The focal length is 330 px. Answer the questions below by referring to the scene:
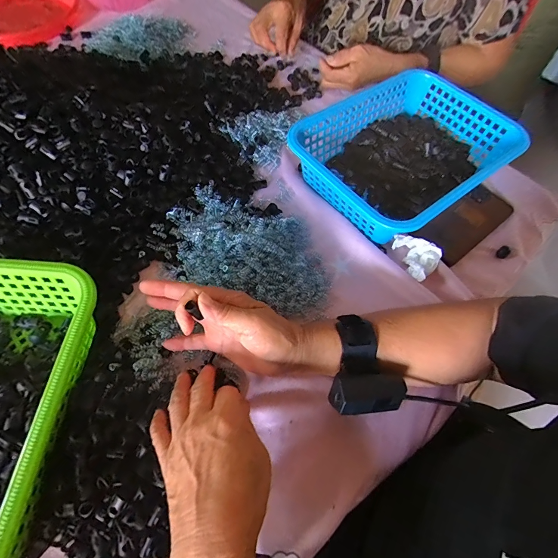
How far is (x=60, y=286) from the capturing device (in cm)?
33.3

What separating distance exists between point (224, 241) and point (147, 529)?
292 mm

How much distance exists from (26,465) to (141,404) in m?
0.10

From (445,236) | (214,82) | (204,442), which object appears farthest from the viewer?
(214,82)

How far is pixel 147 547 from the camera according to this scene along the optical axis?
27.4 cm

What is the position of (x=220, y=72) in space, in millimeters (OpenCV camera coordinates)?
(-102, -359, 577)

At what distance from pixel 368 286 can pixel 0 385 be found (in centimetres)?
40.1

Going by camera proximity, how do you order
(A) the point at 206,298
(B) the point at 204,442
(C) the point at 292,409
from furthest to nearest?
(C) the point at 292,409, (A) the point at 206,298, (B) the point at 204,442

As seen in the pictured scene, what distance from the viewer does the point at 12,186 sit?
0.36 metres

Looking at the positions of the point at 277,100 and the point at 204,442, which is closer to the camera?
the point at 204,442

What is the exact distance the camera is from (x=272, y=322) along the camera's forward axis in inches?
12.00

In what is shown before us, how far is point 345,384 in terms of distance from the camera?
0.31m

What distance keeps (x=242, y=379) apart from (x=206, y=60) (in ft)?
1.97

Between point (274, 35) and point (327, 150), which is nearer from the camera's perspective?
point (327, 150)

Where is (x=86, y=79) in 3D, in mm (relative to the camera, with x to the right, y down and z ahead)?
(-268, -277, 461)

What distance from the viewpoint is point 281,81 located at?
0.63 m

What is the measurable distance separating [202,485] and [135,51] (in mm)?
711

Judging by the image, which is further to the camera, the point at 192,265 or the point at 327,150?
the point at 327,150

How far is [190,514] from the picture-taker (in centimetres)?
21.9

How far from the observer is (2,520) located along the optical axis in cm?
22.4

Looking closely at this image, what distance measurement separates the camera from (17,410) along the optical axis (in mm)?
293

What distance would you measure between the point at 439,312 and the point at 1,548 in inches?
15.57

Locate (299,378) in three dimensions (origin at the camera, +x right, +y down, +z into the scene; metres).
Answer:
(0.022, 0.108, 0.359)
